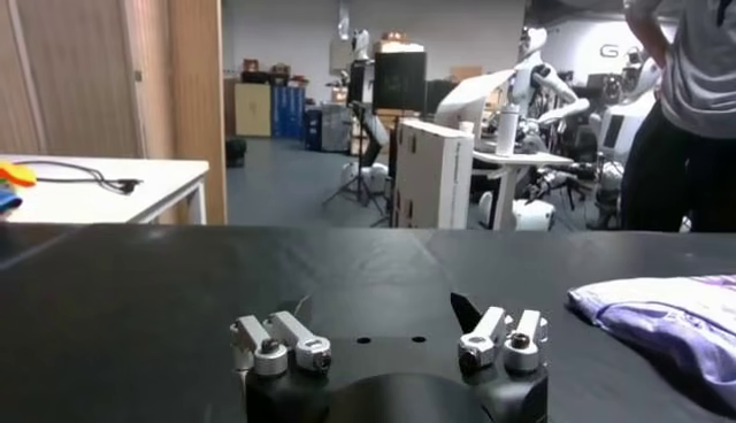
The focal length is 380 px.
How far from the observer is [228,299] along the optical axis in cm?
40.7

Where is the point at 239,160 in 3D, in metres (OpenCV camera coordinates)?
(-1.797, -0.738, 5.222)

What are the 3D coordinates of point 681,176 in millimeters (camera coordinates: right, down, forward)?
(909, -109, 1090)

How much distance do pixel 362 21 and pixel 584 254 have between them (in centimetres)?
692.9

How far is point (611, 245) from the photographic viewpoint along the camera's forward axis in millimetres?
621

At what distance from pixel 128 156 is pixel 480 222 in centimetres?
249.1

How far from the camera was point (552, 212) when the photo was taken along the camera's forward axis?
294.4 centimetres

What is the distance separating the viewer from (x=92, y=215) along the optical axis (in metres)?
0.649

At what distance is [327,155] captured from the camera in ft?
20.169

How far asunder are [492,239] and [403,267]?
0.195 metres

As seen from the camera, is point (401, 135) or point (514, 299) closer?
point (514, 299)

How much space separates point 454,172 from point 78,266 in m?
1.133

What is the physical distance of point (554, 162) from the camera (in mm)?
1449

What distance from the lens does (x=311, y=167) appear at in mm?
5211

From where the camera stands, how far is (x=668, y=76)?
1.090 meters

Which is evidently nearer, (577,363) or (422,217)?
(577,363)

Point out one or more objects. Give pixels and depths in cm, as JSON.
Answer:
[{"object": "shirt", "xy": [679, 315], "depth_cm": 34.8}]

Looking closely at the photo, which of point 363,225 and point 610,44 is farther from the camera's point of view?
point 610,44
